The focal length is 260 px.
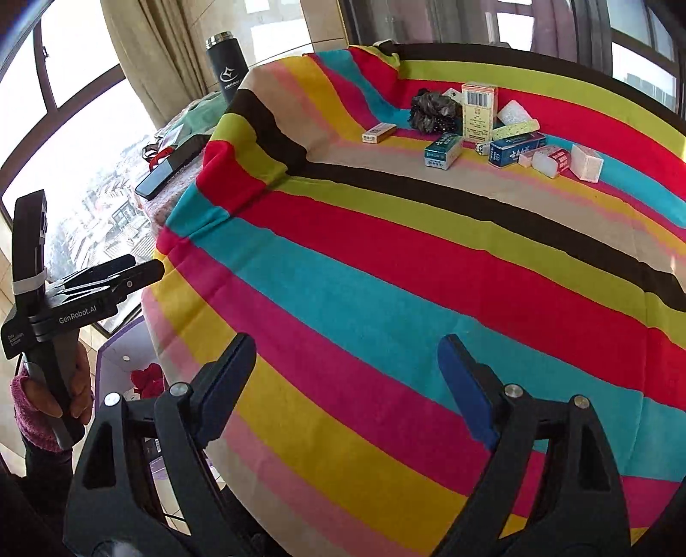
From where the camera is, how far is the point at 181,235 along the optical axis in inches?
11.84

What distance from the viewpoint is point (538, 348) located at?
0.140 m

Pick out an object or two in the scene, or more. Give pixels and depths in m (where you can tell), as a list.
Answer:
- striped cloth (386, 300)
- dark scrunchie (431, 112)
- lone box (378, 134): 0.390 m

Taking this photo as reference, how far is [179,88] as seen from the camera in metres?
0.716

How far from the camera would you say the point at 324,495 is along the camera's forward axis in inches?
4.57

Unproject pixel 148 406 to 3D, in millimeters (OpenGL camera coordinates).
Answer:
(-67, -46, -62)

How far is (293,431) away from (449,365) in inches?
4.65

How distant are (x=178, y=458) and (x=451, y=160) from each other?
1.232 feet

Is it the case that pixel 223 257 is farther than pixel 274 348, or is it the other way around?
pixel 223 257

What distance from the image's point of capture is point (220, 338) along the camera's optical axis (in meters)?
0.218

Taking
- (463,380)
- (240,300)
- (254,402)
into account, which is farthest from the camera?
(240,300)

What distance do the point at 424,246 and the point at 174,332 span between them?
10.49 inches

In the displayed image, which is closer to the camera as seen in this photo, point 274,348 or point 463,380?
point 463,380

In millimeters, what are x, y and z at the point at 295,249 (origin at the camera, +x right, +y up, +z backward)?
(-52, 24, -273)

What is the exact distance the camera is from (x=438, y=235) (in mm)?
235

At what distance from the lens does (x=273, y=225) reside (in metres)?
0.304

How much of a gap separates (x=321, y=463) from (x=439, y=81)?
55.2cm

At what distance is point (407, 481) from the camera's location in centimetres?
11.4
